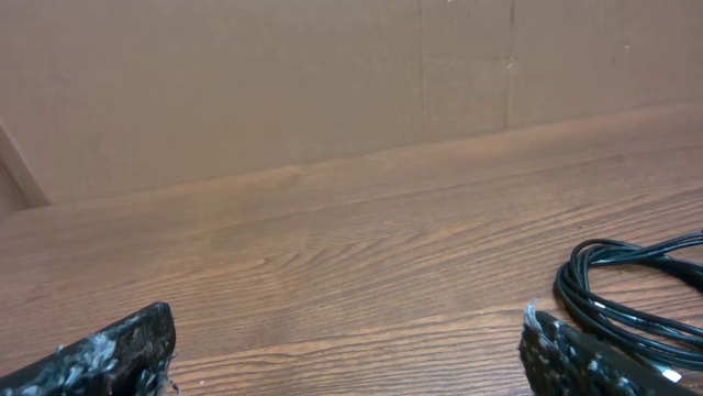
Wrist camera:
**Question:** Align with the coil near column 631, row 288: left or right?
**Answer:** right

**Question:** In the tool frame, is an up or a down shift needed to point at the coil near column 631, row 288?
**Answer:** down

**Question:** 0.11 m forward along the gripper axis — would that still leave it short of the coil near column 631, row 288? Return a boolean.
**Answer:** true

